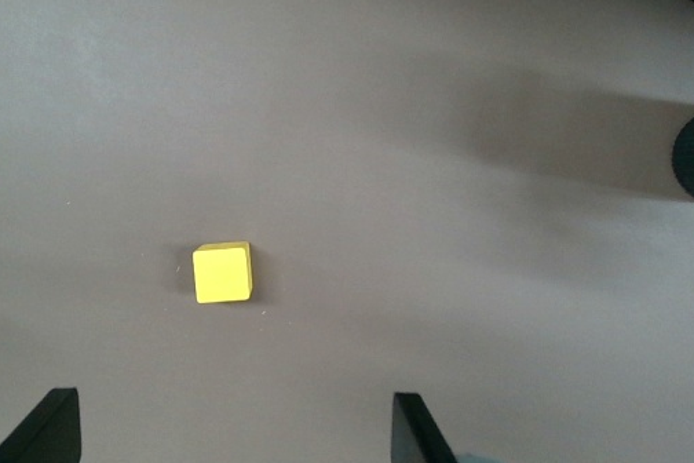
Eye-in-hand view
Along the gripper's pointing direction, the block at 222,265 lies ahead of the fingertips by 329 mm.
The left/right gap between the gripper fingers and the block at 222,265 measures 36 mm left.
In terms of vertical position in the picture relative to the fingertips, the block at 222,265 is further up.
